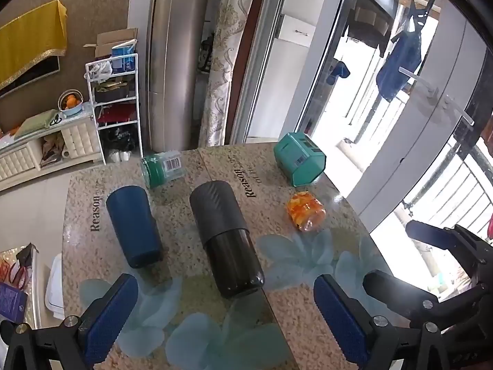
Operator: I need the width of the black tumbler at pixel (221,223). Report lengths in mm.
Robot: 69mm
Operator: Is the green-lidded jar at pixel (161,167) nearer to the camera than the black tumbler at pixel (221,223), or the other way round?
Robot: The black tumbler
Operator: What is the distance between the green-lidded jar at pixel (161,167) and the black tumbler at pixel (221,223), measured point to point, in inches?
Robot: 6.7in
